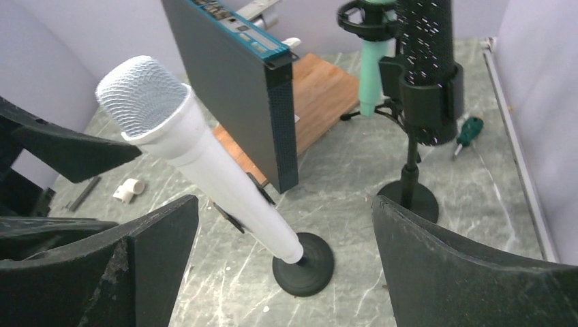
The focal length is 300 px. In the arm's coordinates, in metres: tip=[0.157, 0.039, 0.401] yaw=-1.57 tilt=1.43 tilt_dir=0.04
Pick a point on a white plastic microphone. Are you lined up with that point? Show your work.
White plastic microphone: pixel (143, 97)
Going straight down, the gripper lands at: (357, 299)
Gap right in the image ≈ -0.071 m
Gap up in the image ≈ 0.053 m
Image right, in the arm's axes = (cos(yaw), sin(yaw)) = (cos(-1.57), sin(-1.57)) = (0.001, -1.000)
Image up, in the arm's axes = (-sin(yaw), cos(yaw)) = (1.000, 0.001)
Move = gap right × image right + gap up × image up = -0.071 × (0.001, -1.000) + 0.053 × (1.000, 0.001) = (0.053, 0.071) m
New position = tip + move = (0.157, 0.039) + (0.053, 0.071) = (0.210, 0.110) m
Length of the move = √(0.053² + 0.071²) = 0.089 m
Lined up (within 0.02 m)? 0.089 ≥ 0.02, so no
